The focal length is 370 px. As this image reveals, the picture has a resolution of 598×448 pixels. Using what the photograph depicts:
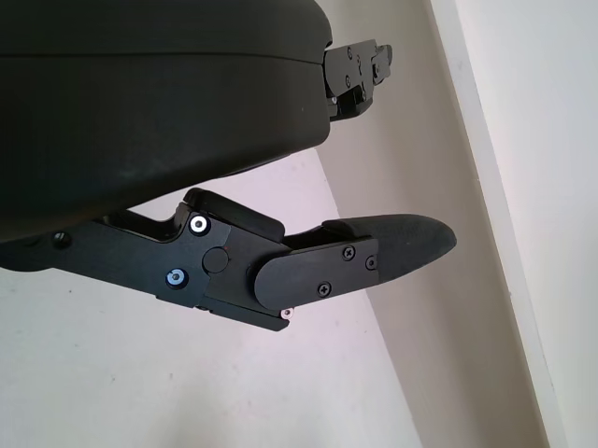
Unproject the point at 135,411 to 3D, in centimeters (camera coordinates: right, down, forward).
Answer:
(-9.4, 11.1, 21.1)

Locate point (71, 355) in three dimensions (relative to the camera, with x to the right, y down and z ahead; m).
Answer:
(-0.117, 0.069, 0.187)

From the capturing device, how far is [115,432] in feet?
0.645

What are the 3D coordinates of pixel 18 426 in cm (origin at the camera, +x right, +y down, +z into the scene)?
(-12.4, 9.1, 16.1)

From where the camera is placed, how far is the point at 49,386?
0.175 metres

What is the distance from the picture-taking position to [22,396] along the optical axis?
16.5 cm

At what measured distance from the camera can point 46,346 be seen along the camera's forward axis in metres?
0.179

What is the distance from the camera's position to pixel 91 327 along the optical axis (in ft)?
0.658

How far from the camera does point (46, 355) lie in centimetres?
17.8

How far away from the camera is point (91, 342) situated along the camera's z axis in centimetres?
19.8

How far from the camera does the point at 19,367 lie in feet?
0.546

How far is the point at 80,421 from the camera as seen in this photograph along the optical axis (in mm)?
183
